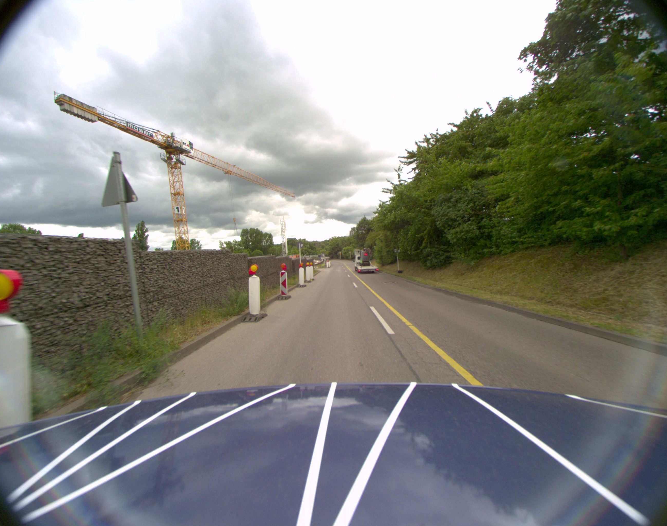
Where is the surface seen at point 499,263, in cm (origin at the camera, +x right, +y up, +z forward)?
(800, -5, 1121)

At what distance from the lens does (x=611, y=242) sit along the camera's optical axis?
605cm

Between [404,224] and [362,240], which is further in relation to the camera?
[362,240]

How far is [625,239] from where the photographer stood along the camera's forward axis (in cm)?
582

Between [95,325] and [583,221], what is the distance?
12663 mm

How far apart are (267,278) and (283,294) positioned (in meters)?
2.60

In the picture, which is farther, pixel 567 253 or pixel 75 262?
pixel 567 253

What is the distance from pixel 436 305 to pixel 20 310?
9436 millimetres

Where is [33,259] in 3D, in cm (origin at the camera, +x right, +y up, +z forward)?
(-378, 5, 299)

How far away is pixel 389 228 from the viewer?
2005 cm

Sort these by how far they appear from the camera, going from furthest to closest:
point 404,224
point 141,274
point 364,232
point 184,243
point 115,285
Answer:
point 364,232
point 184,243
point 404,224
point 141,274
point 115,285

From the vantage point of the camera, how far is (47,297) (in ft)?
10.2

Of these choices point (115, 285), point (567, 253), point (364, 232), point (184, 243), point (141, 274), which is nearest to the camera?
point (115, 285)

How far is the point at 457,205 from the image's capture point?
1306 centimetres

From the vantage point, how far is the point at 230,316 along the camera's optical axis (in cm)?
647

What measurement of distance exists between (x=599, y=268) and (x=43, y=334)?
12.1 meters

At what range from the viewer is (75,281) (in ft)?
11.3

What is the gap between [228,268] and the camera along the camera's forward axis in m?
8.18

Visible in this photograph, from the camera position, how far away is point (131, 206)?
11.9ft

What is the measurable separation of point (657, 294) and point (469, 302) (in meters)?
4.06

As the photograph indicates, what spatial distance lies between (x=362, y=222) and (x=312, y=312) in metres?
49.3

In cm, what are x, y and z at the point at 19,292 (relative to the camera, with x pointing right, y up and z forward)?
(-375, -36, 283)

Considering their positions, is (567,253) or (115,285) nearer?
(115,285)
